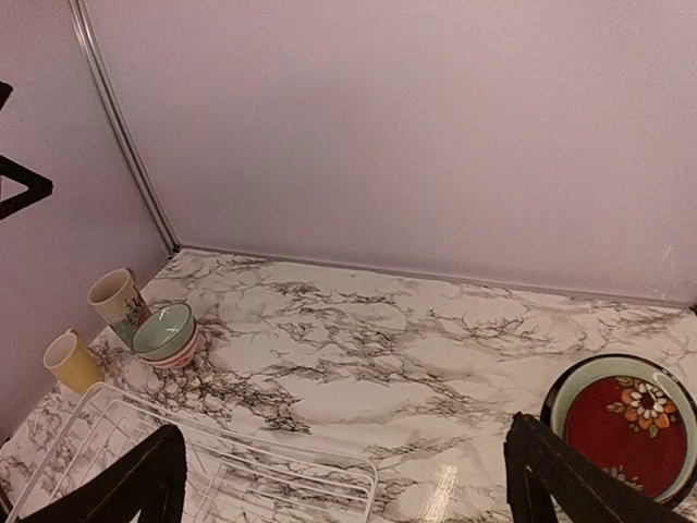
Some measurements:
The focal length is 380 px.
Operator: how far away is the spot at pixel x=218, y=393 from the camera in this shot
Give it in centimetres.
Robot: I'd estimate 52.3cm.
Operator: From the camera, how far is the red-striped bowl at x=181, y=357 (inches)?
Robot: Somewhere near 21.3in.
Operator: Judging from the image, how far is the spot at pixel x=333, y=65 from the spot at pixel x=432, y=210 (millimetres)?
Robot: Close to 270mm.
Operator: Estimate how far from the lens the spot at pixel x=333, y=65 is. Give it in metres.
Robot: Roughly 0.496m.
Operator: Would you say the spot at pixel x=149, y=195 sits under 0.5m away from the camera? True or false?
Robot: false
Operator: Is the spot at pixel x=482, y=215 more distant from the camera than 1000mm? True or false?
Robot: false
